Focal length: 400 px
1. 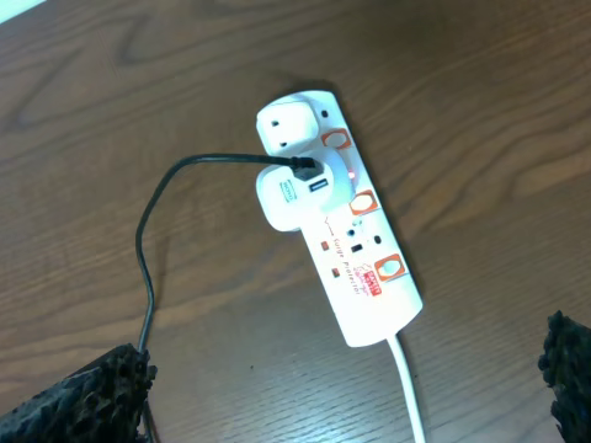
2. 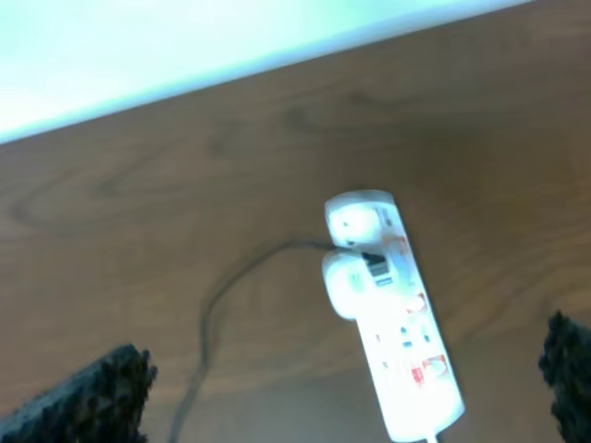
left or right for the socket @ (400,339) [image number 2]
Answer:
right
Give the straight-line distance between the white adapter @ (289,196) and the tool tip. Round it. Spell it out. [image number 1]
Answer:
twenty-one centimetres
